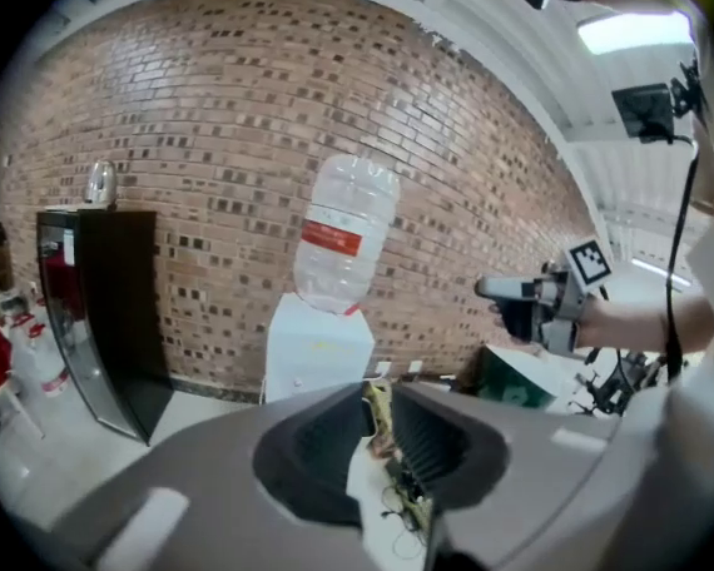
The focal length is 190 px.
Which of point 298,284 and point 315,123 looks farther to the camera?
point 315,123

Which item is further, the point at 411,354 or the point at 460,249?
the point at 411,354

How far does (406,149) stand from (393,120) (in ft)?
0.48

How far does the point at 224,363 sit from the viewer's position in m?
0.89

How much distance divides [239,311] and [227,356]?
0.969 ft

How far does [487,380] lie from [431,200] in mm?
1393

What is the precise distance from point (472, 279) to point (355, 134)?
105.5cm

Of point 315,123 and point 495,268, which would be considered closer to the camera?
point 315,123

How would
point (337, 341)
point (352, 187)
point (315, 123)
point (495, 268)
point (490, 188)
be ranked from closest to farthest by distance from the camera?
point (352, 187)
point (337, 341)
point (315, 123)
point (490, 188)
point (495, 268)

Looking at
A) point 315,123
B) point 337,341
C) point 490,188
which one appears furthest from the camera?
point 490,188

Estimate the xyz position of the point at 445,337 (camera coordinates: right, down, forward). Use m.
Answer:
(0.614, 0.362, 1.206)

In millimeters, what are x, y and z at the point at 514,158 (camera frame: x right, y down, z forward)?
(1003, -851, 870)

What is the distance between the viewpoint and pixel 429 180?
0.83 m

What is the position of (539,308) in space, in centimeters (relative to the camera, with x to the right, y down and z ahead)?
(26.1, 3.1, 20.3)

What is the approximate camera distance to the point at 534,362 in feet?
3.94

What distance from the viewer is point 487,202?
939 mm

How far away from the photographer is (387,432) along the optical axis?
0.79 metres

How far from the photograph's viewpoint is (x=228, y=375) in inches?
35.93

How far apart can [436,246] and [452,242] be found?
4.45 inches

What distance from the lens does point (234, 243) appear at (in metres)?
0.73

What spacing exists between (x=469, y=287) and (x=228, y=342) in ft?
4.74

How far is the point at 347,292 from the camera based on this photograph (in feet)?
1.79

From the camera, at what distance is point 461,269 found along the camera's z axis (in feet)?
3.44
